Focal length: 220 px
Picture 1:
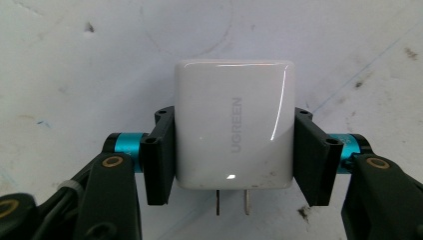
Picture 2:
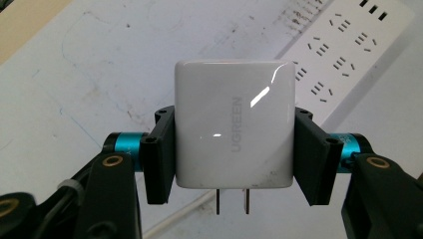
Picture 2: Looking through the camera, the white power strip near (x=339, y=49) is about ten inches away.
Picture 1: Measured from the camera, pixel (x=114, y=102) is five inches away.
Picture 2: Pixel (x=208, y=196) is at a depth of ten inches.
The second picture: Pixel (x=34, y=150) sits eleven inches from the camera.
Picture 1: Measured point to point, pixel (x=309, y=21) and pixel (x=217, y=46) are two inches apart.
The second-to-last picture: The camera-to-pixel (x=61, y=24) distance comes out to five inches.
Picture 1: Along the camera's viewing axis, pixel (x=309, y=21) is five inches out.
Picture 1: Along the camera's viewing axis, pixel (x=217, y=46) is five inches out.
